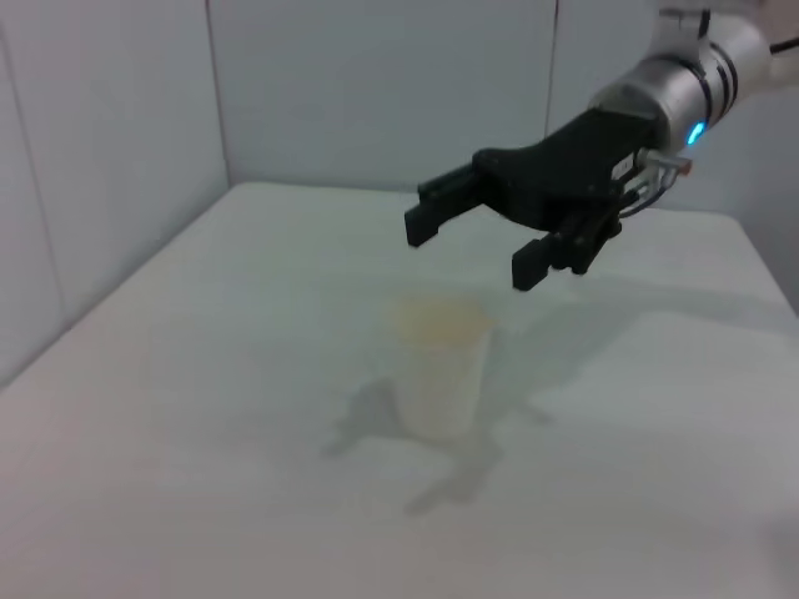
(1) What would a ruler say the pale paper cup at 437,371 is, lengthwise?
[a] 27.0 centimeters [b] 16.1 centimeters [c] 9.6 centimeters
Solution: [c]
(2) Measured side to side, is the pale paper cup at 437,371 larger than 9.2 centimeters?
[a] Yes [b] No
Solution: [b]
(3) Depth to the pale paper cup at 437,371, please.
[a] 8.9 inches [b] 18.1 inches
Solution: [b]
